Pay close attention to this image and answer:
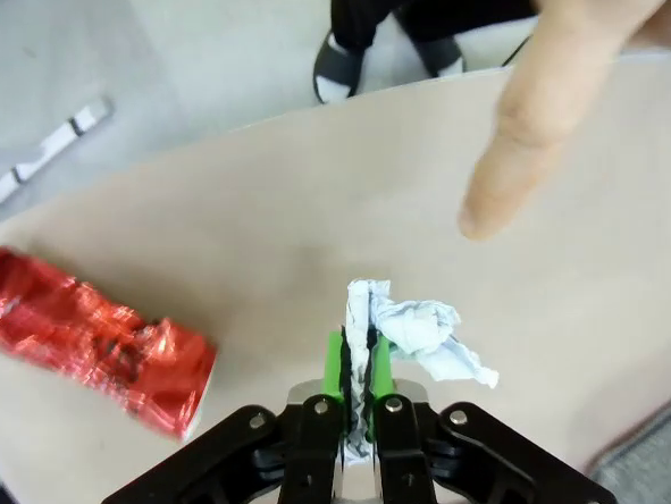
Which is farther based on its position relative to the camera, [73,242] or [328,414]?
[73,242]

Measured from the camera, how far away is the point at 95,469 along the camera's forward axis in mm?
212

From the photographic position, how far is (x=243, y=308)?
195 mm

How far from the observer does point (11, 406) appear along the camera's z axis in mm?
196

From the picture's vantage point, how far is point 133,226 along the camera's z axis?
18.0 cm

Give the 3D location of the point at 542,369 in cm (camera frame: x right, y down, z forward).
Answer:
(12.7, 7.2, 22.4)

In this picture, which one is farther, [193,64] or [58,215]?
[193,64]

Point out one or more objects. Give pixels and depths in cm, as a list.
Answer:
- red can [92, 341]: 15.8 cm
- white paper wad [421, 336]: 13.9 cm
- table [251, 234]: 18.7 cm

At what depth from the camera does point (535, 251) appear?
204 mm

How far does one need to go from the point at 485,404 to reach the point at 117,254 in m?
0.22

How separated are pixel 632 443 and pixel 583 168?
0.23 meters

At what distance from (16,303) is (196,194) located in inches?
3.99

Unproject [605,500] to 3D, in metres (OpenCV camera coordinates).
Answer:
(0.060, 0.055, 0.065)

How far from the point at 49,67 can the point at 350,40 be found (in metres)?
0.88

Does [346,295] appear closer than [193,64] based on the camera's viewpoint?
Yes

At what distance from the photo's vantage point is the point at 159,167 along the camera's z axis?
17.5 cm

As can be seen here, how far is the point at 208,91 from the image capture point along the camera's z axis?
99.8cm

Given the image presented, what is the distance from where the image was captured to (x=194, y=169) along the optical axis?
177 mm
